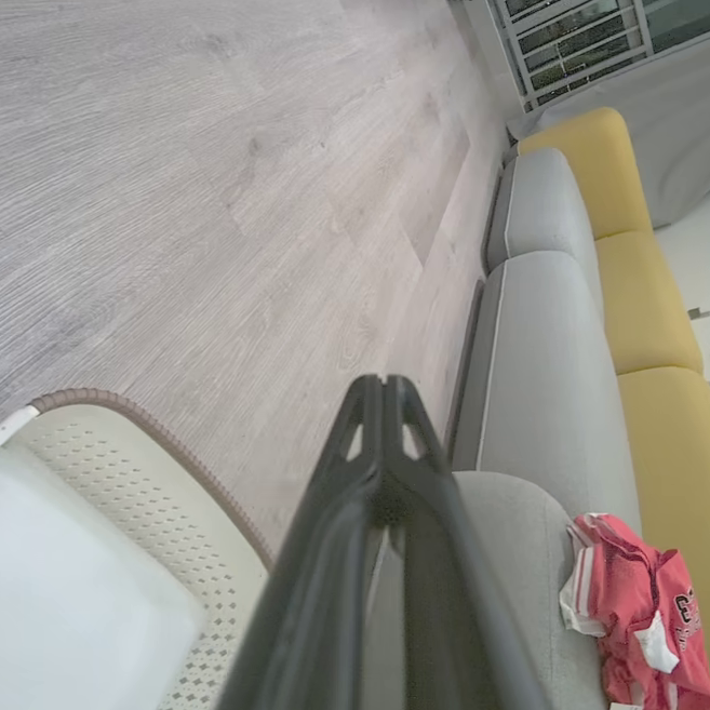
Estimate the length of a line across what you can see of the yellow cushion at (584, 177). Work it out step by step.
True size ~ 67.0 cm
Edge pixels: (566, 122), (604, 235)
Apparent size = sqrt((604 - 566)**2 + (235 - 122)**2) = 119 px
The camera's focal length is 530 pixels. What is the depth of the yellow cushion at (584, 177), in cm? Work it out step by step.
Distance = focal length * true size / apparent size = 530 * 67.0 / 119 = 298.4 cm
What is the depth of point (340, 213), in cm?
112.8
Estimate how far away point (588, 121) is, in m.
2.894
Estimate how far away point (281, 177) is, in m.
0.952
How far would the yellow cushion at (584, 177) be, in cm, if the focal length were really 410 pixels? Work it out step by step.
Distance = focal length * true size / apparent size = 410 * 67.0 / 119 = 230.8 cm
